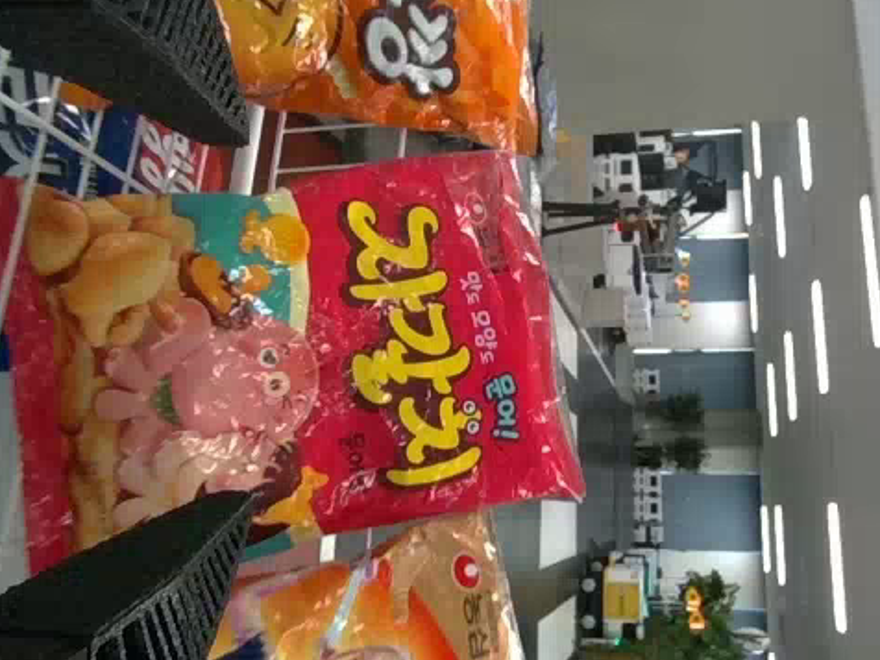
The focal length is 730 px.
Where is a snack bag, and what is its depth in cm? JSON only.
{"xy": [331, 346], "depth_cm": 30.2}
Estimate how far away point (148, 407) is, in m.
0.27
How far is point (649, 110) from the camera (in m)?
2.19
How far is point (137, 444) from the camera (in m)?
0.27
